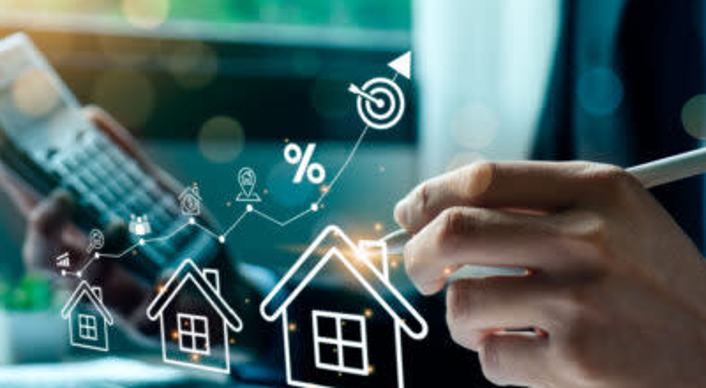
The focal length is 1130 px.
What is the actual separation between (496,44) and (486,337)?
4.35 ft

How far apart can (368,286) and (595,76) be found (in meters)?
0.81

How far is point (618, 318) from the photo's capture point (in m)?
0.53

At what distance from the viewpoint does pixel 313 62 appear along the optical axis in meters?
1.74

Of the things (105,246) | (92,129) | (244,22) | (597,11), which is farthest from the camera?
(244,22)

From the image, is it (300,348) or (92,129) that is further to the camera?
(92,129)

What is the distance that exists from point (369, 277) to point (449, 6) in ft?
4.16

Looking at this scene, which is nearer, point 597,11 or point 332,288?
point 332,288

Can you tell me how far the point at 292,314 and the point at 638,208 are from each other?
0.67ft

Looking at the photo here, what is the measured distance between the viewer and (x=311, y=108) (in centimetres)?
163

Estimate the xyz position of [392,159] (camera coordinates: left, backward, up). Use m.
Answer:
(-0.02, -0.52, 0.02)

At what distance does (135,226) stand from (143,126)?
92cm

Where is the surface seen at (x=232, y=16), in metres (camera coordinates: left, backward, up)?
(0.19, -1.80, 0.28)

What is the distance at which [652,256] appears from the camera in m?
0.53

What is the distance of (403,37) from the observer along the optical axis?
1.85 metres

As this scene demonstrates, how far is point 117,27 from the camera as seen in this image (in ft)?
5.50

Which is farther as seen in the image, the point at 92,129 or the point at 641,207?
the point at 92,129

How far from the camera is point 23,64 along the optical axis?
92cm

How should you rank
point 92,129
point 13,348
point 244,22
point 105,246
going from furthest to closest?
1. point 244,22
2. point 13,348
3. point 92,129
4. point 105,246

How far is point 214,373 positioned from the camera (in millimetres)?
711

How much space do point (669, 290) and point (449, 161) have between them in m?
1.22

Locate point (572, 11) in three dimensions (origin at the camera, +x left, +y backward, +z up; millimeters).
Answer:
(-275, -1426, 229)

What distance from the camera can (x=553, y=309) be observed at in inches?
21.0
